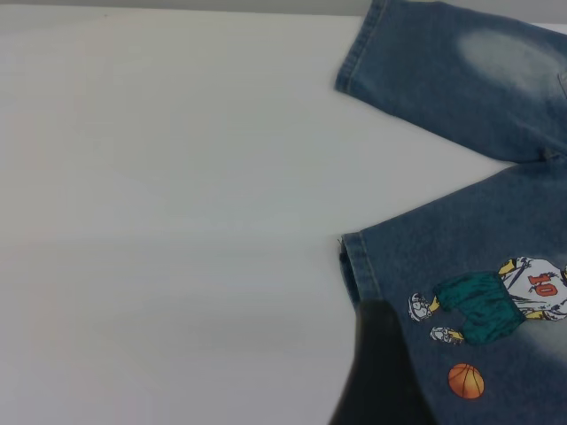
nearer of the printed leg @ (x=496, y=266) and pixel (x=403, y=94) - The printed leg @ (x=496, y=266).
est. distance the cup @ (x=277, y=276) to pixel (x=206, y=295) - Not found.
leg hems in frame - 1.
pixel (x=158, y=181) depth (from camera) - 53.9 centimetres.
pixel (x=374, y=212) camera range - 52.8 centimetres.
